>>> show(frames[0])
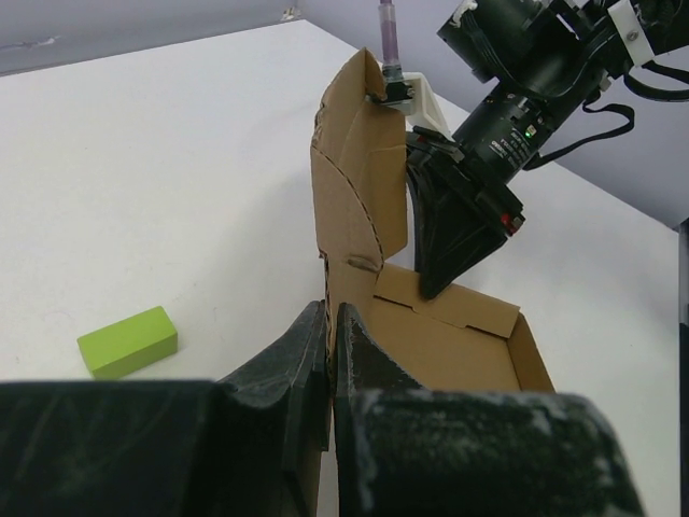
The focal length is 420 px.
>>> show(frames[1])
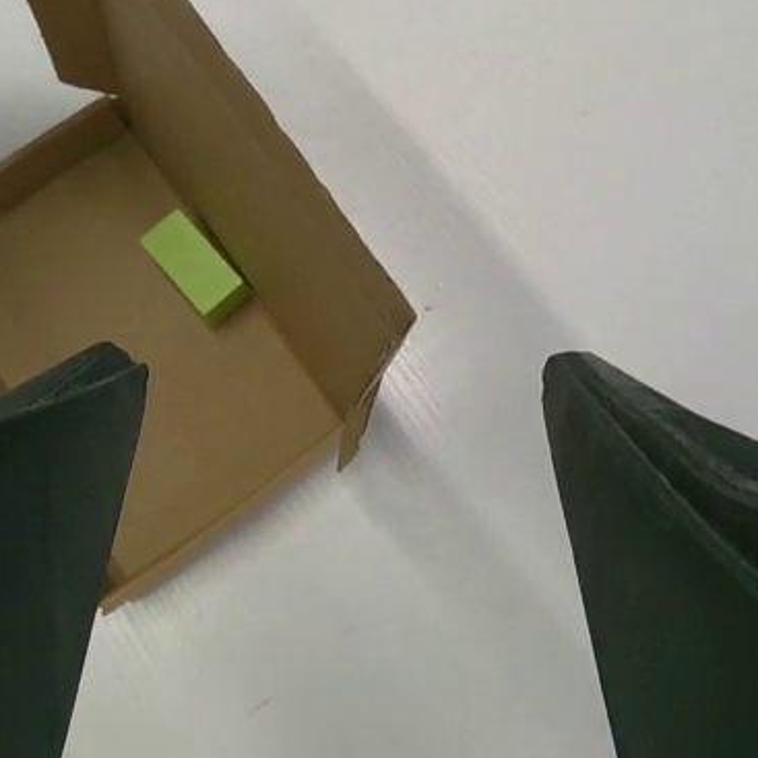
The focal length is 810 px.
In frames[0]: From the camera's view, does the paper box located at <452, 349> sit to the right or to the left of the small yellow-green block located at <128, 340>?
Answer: Right
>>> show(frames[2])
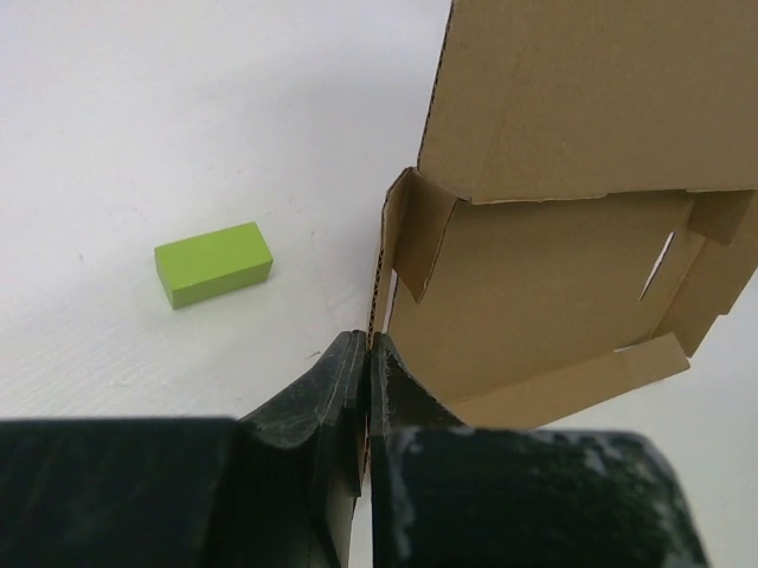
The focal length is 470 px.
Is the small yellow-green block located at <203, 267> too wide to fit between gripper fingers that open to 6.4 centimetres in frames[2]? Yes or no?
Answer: No
